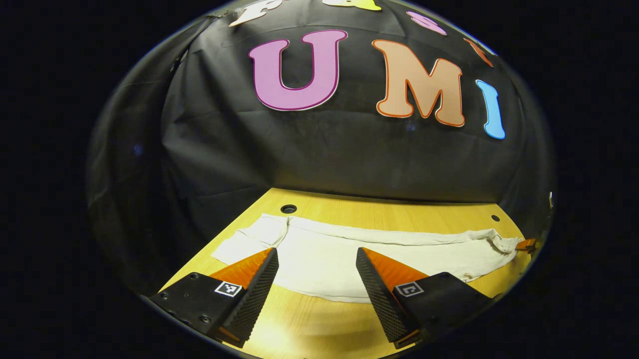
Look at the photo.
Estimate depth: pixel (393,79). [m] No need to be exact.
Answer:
Maybe 0.22 m.
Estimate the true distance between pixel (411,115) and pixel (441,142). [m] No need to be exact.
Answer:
My estimate is 0.10 m.
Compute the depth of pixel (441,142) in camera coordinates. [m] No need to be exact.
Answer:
I'd say 0.27 m.
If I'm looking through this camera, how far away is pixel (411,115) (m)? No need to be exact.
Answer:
Somewhere near 0.26 m.
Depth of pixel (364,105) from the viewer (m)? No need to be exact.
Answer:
0.27 m, roughly.
